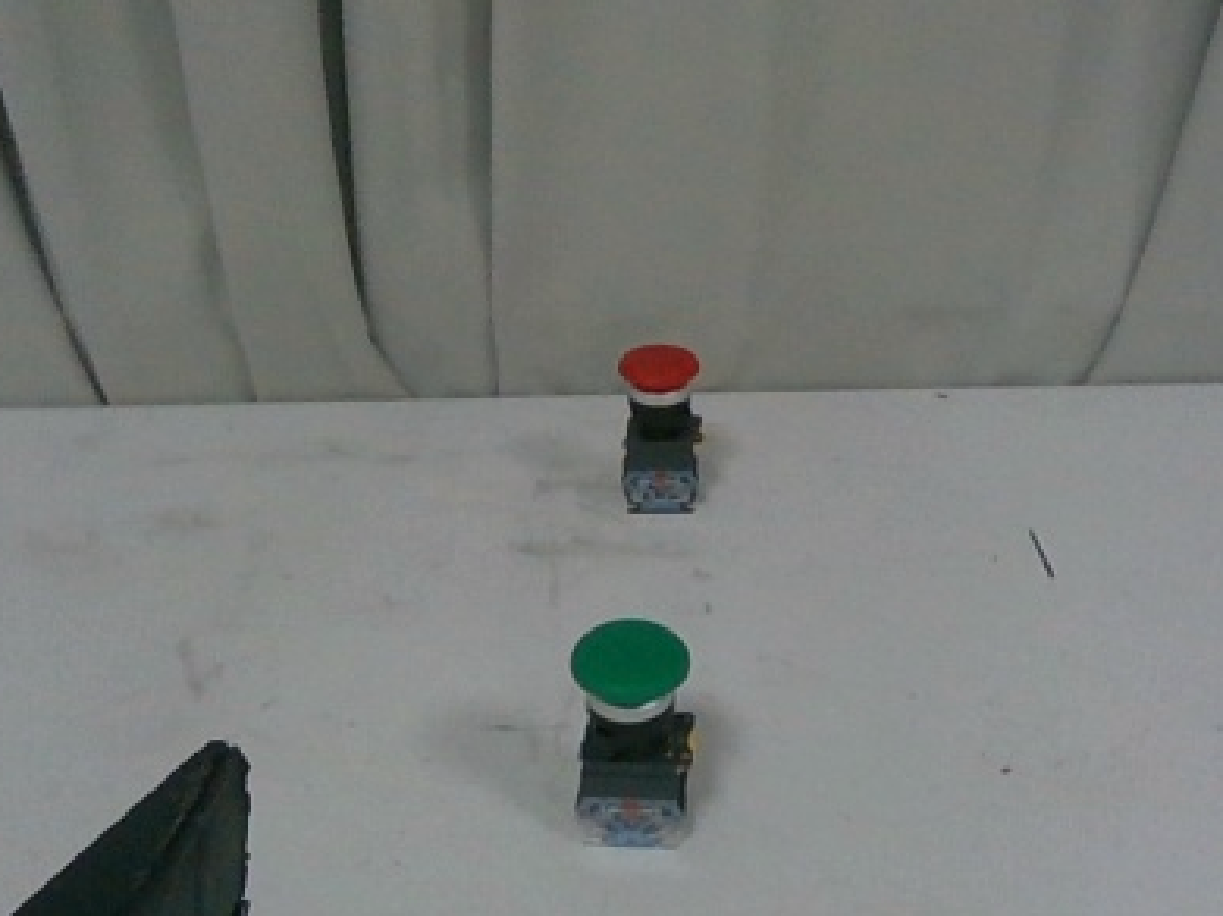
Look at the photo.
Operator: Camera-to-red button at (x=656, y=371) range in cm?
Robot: 57.4 cm
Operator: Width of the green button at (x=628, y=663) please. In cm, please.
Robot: 3.7 cm
